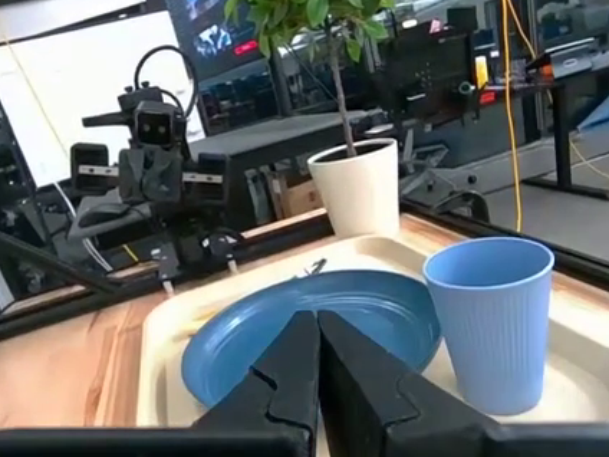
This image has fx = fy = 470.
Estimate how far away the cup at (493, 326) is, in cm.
28.8
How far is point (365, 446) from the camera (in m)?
0.067
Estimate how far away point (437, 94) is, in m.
2.324
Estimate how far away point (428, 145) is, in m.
3.676
